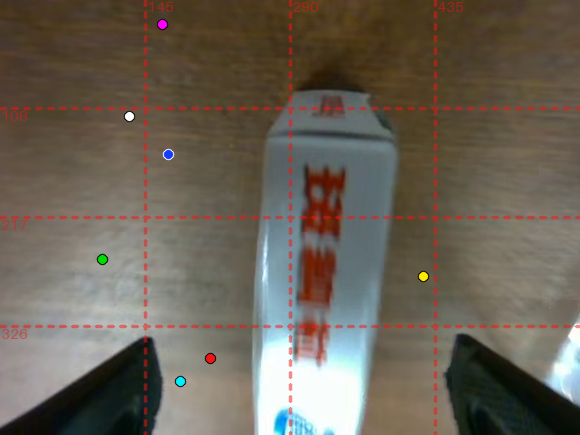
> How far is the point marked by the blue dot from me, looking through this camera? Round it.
13 cm
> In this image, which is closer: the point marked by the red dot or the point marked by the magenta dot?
The point marked by the magenta dot
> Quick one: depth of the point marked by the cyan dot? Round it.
17 cm
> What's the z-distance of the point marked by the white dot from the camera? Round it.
13 cm
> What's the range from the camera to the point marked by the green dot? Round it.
15 cm
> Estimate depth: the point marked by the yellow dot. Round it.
13 cm
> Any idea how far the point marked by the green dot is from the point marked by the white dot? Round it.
6 cm
